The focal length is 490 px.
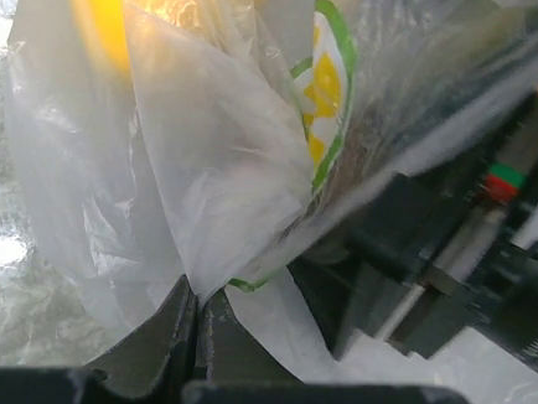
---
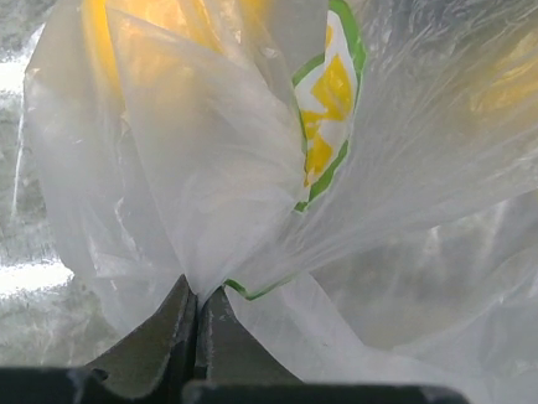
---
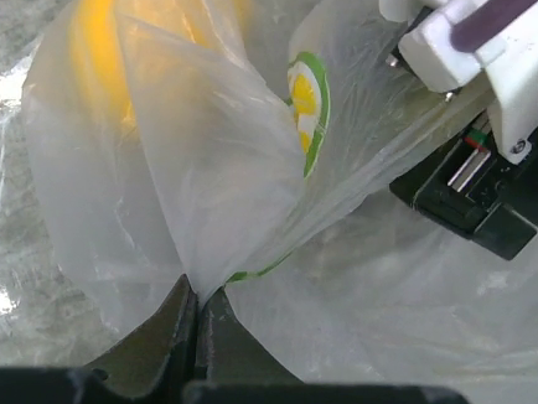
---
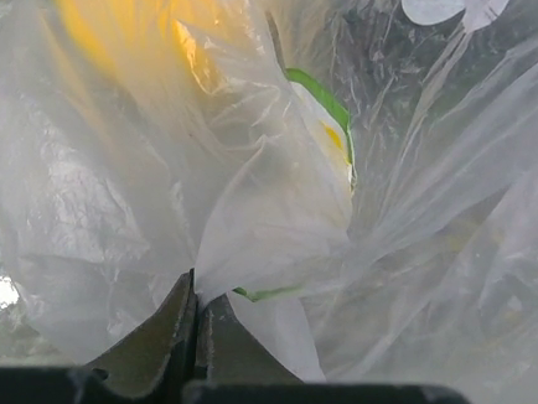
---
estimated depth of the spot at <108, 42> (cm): 23.6
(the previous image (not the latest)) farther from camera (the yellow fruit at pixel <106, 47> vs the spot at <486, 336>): spot at <486, 336>
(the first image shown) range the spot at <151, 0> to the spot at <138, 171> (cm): 7.0
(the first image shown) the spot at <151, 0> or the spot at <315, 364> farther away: spot at <315, 364>
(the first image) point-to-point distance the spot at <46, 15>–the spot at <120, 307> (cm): 13.1
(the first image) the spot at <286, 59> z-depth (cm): 22.4
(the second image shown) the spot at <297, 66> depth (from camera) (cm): 23.8
